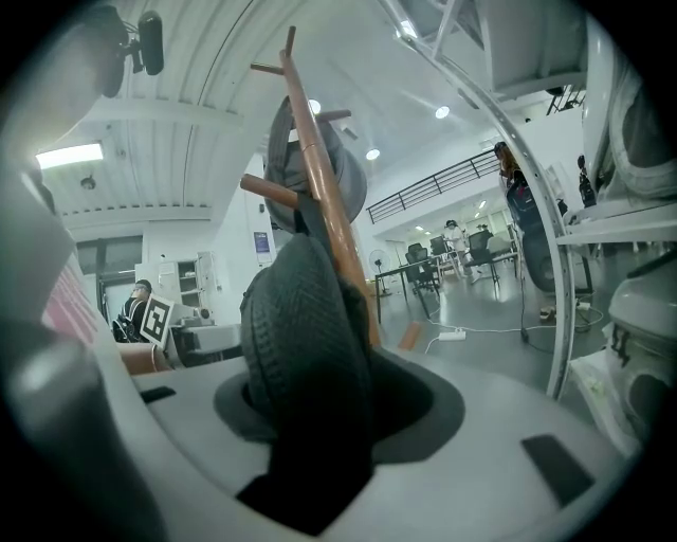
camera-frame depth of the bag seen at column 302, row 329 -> 0.08 m
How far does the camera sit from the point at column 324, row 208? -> 0.16 m
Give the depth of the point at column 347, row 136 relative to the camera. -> 3.80 m
